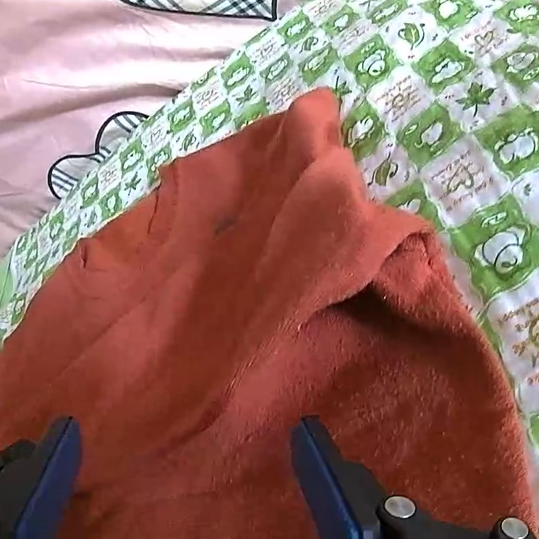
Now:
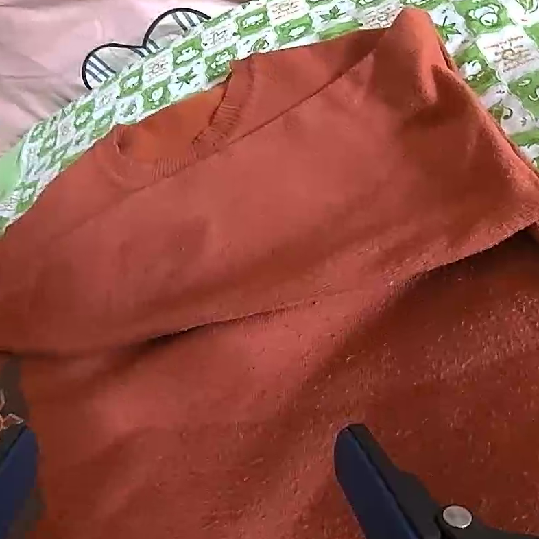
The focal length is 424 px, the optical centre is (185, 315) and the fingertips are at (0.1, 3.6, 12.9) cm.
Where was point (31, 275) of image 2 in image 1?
[28, 383]
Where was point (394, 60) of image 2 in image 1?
[288, 145]
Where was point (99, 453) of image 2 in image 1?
[88, 525]
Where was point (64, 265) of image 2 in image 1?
[53, 372]
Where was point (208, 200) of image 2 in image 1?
[151, 310]
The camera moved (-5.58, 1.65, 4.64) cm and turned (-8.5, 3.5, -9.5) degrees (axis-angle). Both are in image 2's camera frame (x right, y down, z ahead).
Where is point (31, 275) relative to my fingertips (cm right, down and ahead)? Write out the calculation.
Match in image 1: (28, 383)
Lens distortion: too large to triangulate
Depth by eye ≈ 33.9 cm
Right of the camera ≈ -12.9 cm
Down from the camera ≈ -3.4 cm
From the fingertips = (right, down, depth) - fingertips = (-12.9, -3.4, 33.9) - (0.1, 3.6, 12.9) = (-13.0, -7.0, 21.0) cm
Would closing now pinch that exact spot? no
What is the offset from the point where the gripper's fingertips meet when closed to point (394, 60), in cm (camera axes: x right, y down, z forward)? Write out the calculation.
Match in image 1: (288, 145)
Lens distortion: too large to triangulate
Depth by eye ≈ 21.2 cm
Right of the camera ≈ 13.5 cm
Down from the camera ≈ -16.5 cm
From the fingertips = (right, down, depth) - fingertips = (13.5, -16.5, 21.2) - (0.1, 3.6, 12.9) = (13.4, -20.1, 8.3) cm
Would closing now pinch that exact spot? no
